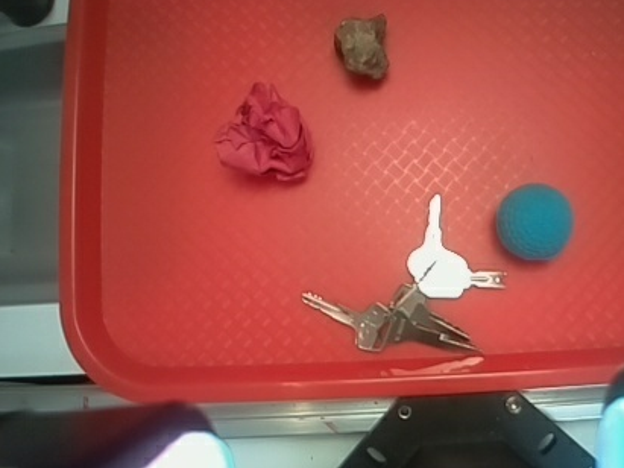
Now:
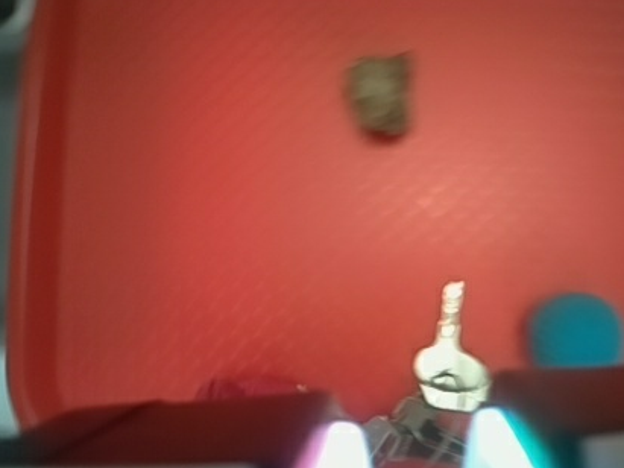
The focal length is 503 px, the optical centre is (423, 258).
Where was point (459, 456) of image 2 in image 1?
[448, 336]
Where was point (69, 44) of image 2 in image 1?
[101, 33]
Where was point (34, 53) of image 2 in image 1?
[73, 40]
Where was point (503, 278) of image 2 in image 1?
[474, 188]
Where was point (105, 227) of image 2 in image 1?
[141, 176]
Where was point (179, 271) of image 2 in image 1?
[206, 206]
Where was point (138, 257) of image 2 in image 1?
[171, 198]
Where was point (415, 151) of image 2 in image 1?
[393, 93]
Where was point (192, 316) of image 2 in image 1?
[219, 242]
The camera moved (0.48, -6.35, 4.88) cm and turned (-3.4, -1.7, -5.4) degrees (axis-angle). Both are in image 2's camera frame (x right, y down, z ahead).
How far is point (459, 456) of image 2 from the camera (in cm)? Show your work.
Match in image 1: (448, 336)
Lens distortion: small
Corrected for the turn = (448, 336) rotated by (3.4, 1.7, 5.4) degrees = (457, 309)
Shift in y = 309 − 456 = -147 px
Pixels from centre = 309 − 258 = 51 px
Depth = (focal length × move down − pixels from centre × move ahead) ÷ shift = (503 × (-6.35) − 51 × 4.88) ÷ (-147) = (-3194.05 − 248.88) ÷ (-147) = -3442.93 ÷ (-147) = 23.4 cm
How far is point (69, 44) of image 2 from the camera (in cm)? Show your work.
Match in image 1: (101, 33)
Lens distortion: too large to triangulate
Depth ≈ 23.3 cm
